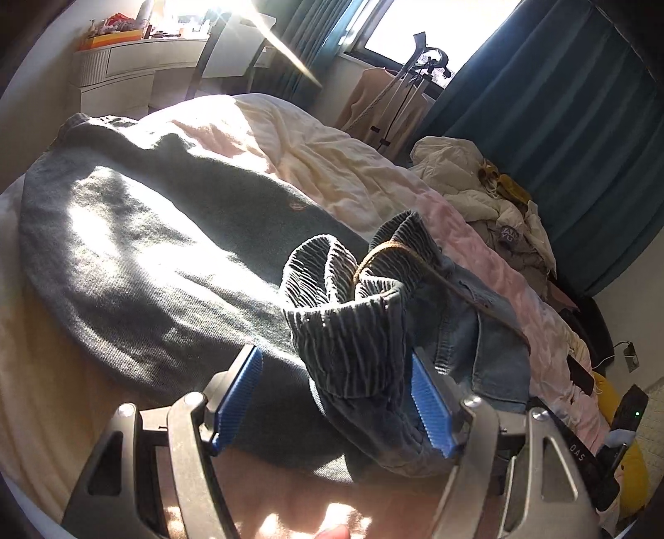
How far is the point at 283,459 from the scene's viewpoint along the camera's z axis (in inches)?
5.12

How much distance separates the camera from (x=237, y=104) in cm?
36.0

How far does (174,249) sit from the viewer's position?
0.155 metres

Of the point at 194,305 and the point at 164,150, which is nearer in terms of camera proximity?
the point at 194,305

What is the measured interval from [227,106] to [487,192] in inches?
42.63

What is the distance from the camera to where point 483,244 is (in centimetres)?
47.6

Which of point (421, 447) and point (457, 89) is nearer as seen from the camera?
point (421, 447)

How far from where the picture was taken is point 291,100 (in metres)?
1.229

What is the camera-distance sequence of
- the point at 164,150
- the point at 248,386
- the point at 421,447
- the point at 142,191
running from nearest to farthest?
the point at 248,386 < the point at 421,447 < the point at 142,191 < the point at 164,150

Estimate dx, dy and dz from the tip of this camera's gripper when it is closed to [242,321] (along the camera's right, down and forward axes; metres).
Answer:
(-0.054, -0.011, 0.018)

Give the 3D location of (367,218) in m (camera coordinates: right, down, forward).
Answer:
(0.051, -0.089, 0.342)

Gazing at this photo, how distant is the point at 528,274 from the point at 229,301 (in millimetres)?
1157

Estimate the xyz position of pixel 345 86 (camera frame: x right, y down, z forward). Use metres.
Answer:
(0.082, -1.139, 1.150)

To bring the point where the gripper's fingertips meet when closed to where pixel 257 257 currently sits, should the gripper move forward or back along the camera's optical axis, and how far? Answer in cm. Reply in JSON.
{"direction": "forward", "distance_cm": 7.8}

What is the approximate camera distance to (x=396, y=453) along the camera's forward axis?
0.121 metres

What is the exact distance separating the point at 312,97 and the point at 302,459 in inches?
66.33

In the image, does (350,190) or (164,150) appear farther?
(350,190)

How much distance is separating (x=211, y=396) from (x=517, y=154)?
157.6 cm

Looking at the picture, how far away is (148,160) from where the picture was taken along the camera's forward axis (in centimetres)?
18.2

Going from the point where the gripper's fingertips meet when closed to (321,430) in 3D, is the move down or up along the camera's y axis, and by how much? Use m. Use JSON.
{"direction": "down", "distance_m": 0.062}

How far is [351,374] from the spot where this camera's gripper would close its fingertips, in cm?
1.8

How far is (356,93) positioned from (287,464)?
1505mm

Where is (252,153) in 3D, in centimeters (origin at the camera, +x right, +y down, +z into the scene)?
(-11.1, -18.1, 31.1)

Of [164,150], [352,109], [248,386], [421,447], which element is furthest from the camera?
[352,109]

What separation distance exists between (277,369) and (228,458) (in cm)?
6.7

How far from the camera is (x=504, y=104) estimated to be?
841 millimetres

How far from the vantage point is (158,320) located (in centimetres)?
12.2
